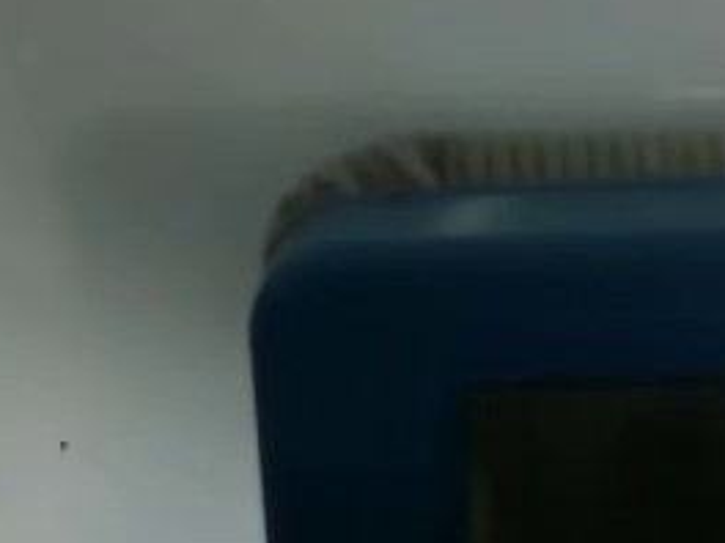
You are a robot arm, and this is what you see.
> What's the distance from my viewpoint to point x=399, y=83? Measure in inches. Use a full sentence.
Looking through the camera, point x=399, y=83 is about 4.9 inches away.
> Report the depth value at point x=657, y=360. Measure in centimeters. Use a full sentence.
Point x=657, y=360 sits 10.3 centimeters from the camera.
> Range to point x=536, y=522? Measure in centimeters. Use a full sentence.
Point x=536, y=522 is at a depth of 10.6 centimeters.
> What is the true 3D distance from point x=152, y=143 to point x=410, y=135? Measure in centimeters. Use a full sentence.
The distance from point x=152, y=143 to point x=410, y=135 is 1.9 centimeters.
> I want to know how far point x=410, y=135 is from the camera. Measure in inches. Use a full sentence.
The distance between the lens and point x=410, y=135 is 4.9 inches.
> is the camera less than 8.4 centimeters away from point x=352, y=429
No.
